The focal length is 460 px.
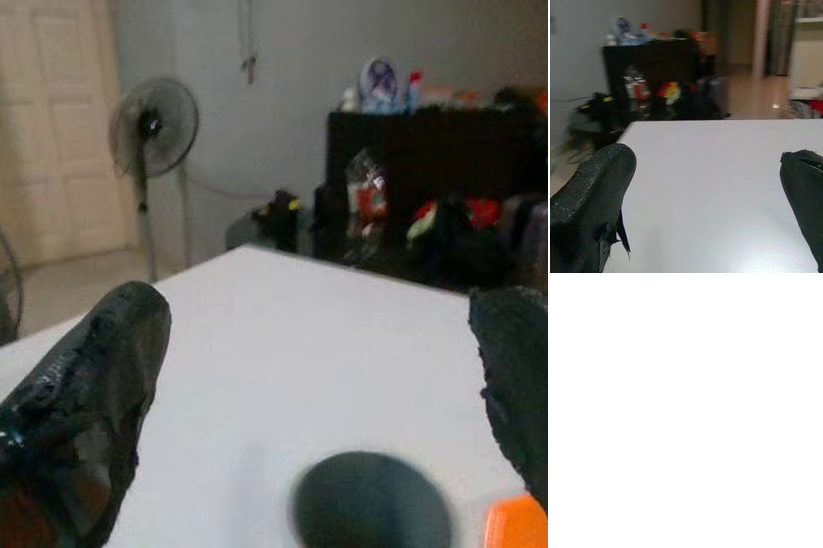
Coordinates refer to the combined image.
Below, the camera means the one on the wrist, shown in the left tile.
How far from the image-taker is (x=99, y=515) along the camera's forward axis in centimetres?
6.7

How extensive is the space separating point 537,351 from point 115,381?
0.067m

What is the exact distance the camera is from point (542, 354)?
73 mm

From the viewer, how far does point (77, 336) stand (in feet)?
0.235

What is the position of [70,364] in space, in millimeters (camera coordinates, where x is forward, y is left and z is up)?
(66, 29, -13)

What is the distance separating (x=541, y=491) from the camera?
0.077 metres

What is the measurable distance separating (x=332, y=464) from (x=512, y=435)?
19.7 centimetres

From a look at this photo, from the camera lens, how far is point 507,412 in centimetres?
8.3

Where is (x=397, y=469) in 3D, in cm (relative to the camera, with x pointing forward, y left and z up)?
(25.1, -6.8, -10.7)

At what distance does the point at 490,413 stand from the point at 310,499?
0.628 feet

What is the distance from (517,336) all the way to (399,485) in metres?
0.203

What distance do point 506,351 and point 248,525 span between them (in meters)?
0.268

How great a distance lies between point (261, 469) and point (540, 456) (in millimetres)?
295

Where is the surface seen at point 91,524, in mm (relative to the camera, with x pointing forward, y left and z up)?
(67, 26, -36)

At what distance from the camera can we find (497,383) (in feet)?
0.281

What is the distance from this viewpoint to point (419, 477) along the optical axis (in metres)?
0.242

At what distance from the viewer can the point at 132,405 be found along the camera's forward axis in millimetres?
78

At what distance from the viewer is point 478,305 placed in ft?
0.301
